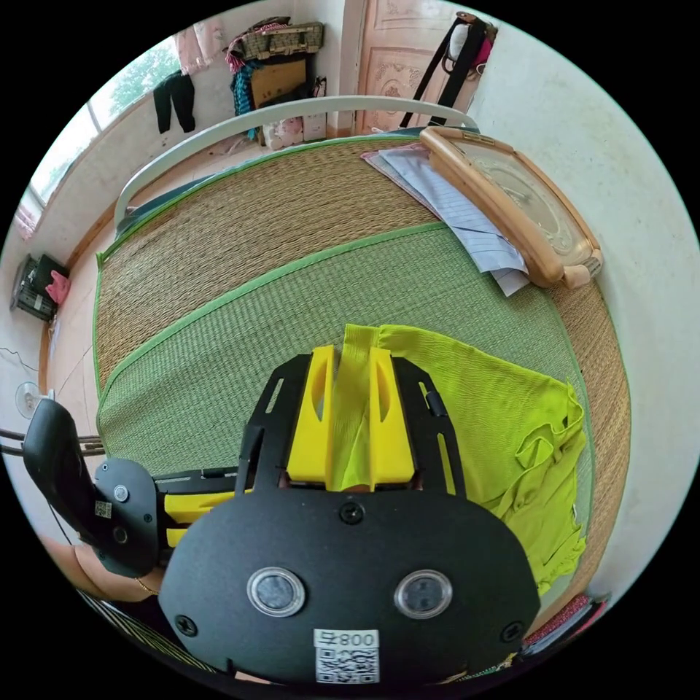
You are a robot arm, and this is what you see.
[request] Compute the depth of the surface at (262, 379) in camera coordinates. (in m)
[reply] 0.174 meters.
[request] Pick the farther one: the surface at (260, 383) or the surface at (380, 500).
[reply] The surface at (260, 383).
[request] Of the surface at (392, 499) and the surface at (192, 214), which one is farther from the camera?
[reply] The surface at (192, 214).
